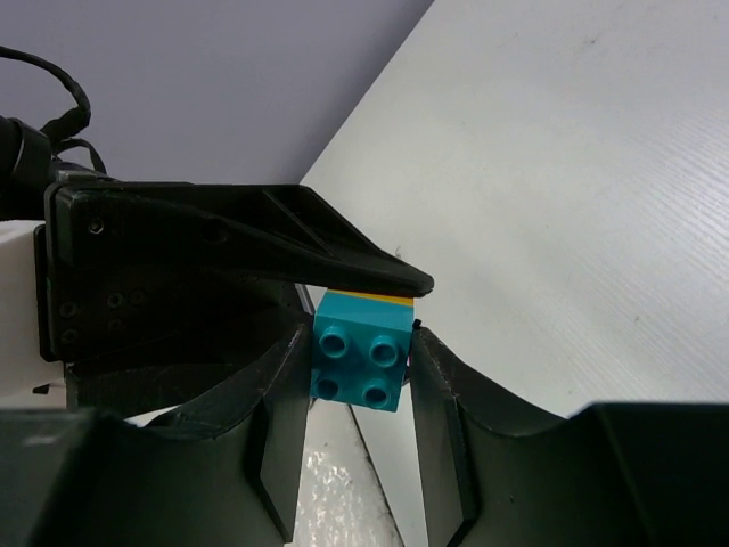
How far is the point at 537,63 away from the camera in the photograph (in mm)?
443

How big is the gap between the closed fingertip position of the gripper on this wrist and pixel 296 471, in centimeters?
5.0

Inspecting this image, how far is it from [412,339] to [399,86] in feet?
1.814

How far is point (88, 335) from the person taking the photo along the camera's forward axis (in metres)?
0.153

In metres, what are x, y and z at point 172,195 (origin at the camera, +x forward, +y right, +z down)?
(0.145, -0.061, -0.025)

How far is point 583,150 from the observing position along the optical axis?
0.375 m

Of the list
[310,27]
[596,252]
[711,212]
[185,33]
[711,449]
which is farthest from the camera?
[310,27]

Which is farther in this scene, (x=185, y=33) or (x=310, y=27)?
(x=310, y=27)

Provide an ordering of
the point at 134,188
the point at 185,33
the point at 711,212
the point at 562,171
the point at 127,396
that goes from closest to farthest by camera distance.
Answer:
the point at 134,188 → the point at 127,396 → the point at 711,212 → the point at 562,171 → the point at 185,33

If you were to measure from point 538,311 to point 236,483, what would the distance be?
337 mm

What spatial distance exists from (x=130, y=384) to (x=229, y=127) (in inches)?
23.68

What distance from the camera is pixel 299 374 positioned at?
0.114m

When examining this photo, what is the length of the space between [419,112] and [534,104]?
0.164m

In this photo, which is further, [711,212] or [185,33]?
[185,33]

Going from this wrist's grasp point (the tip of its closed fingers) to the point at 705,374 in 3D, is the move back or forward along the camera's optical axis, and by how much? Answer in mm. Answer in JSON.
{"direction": "forward", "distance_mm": 118}

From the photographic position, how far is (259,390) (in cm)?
8.9

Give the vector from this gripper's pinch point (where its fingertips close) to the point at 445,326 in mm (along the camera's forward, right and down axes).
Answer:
(271, 80, 30)

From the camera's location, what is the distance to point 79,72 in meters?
0.567

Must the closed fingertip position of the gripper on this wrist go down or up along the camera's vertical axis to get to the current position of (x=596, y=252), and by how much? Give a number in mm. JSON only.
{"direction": "up", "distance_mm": 35}

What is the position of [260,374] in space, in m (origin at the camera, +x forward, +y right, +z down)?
(0.099, -0.022, 0.023)

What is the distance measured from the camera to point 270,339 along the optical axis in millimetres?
185

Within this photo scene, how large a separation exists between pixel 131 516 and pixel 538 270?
0.370 meters

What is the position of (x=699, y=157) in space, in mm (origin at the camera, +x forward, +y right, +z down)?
(308, 236, -79)

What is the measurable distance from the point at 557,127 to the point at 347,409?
0.346 meters

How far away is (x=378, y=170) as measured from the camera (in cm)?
58.0

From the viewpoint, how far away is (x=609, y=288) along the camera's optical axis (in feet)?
1.063

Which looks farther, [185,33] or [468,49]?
[185,33]
